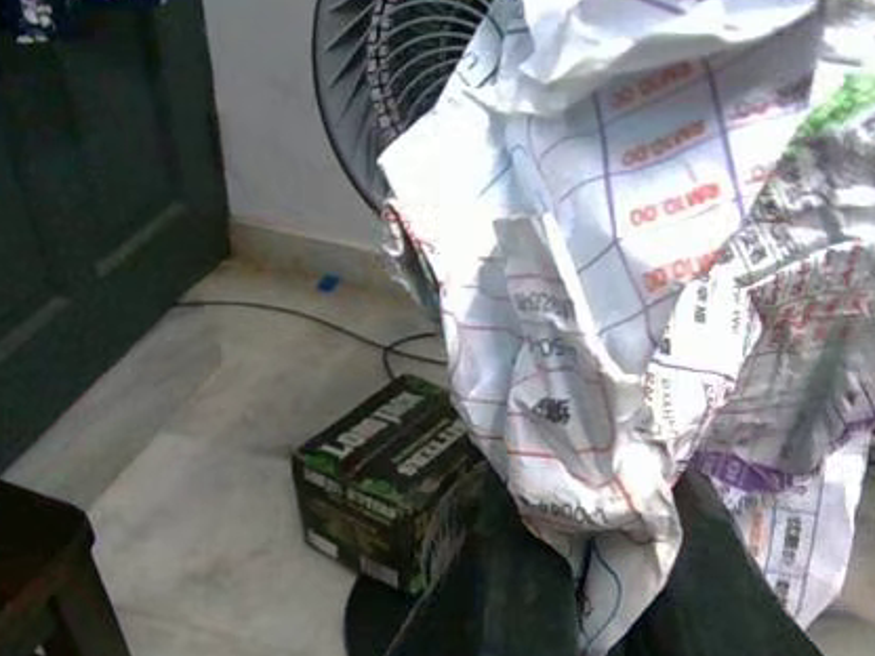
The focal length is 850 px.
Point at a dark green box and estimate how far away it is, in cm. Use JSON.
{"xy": [373, 476], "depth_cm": 96.6}
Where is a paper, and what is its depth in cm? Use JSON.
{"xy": [690, 181], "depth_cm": 6.4}
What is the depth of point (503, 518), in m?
0.070
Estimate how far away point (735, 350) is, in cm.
7.0
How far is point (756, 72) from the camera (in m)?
0.062
